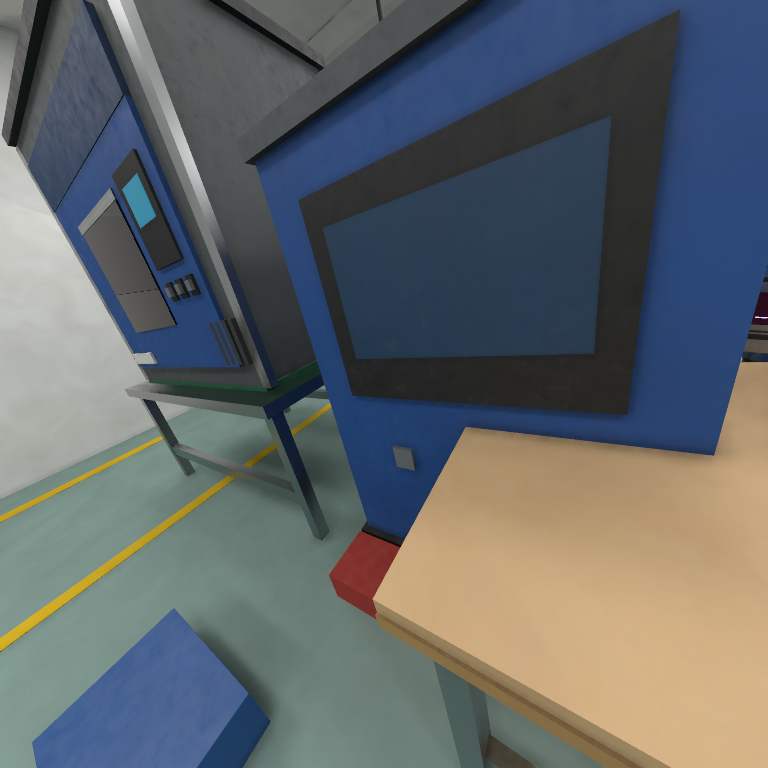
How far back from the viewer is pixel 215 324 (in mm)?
1202

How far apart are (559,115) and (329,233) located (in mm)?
501

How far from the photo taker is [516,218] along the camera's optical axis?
1.650 ft

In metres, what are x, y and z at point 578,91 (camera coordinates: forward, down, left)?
(0.406, -0.428, -0.285)

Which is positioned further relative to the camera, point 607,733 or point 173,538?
point 173,538

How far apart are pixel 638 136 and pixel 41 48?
2.015 meters

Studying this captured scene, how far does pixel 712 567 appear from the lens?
35.8 cm

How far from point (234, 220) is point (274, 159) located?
52.6 cm

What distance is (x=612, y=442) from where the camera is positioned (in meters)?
0.591

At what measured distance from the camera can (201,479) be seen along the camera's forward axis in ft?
7.284

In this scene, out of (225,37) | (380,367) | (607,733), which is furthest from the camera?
(225,37)

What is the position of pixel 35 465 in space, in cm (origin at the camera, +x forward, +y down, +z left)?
(279.9, 82.2, 351.6)

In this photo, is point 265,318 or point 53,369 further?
point 53,369

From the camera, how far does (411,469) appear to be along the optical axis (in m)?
0.933

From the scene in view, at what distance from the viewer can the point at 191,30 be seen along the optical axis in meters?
0.983

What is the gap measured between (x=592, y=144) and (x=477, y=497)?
0.608 m

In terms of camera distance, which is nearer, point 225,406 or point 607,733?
point 607,733

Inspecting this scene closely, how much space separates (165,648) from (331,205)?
151.4 cm

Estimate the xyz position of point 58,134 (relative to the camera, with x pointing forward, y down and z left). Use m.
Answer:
(1.202, -1.081, 1.410)

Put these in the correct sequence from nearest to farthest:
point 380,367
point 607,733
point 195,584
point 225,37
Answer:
point 607,733 → point 380,367 → point 225,37 → point 195,584

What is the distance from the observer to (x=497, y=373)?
0.644 meters

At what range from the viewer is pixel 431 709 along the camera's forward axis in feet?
2.692

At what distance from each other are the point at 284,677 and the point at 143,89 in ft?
6.545
